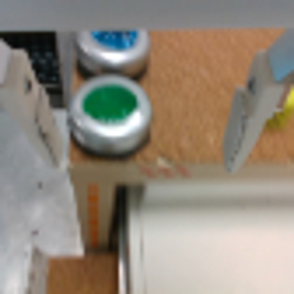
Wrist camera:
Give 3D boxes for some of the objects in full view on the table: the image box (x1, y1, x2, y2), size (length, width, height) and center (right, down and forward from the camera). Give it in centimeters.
1. silver tin with green top: [70, 74, 150, 154]; [7.4, 6.2, 3.9]; [-2.6, -2.6, 31.2] cm

